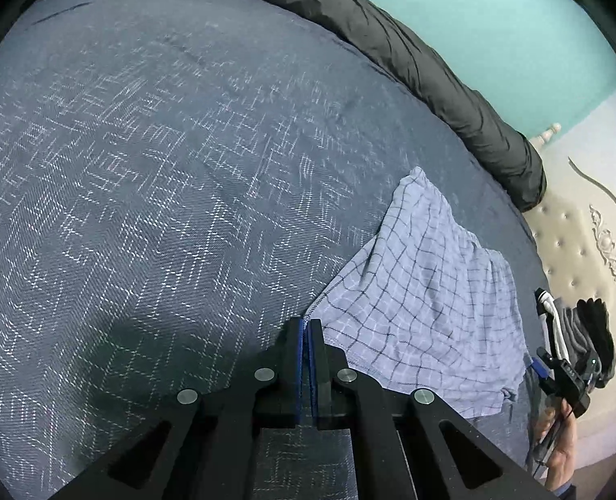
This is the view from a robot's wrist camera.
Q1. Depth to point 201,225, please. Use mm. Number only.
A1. 106

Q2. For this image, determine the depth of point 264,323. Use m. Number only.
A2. 0.108

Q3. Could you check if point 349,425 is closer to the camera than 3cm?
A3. no

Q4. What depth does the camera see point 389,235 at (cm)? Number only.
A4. 18.4

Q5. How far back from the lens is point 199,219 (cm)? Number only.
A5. 10.7

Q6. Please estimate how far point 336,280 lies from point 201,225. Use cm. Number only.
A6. 7.9

